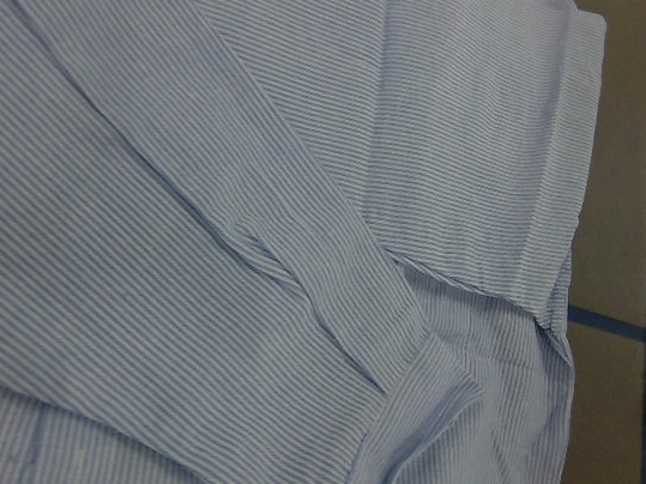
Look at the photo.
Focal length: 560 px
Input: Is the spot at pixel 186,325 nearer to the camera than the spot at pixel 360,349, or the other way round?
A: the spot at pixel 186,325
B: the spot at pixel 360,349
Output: A
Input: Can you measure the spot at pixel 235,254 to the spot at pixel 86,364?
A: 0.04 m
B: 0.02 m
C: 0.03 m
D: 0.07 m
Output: D
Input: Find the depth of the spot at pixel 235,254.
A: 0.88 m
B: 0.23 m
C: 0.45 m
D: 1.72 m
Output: B
